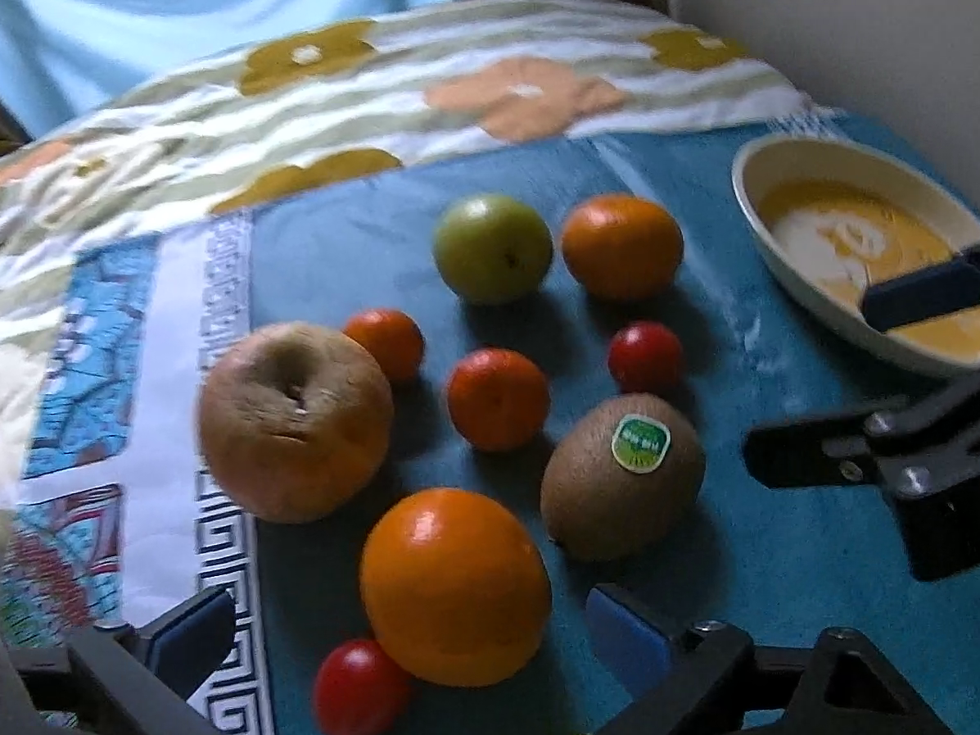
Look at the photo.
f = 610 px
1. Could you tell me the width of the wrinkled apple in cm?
7
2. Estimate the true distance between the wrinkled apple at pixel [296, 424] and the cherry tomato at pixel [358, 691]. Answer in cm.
8
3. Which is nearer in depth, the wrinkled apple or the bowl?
wrinkled apple
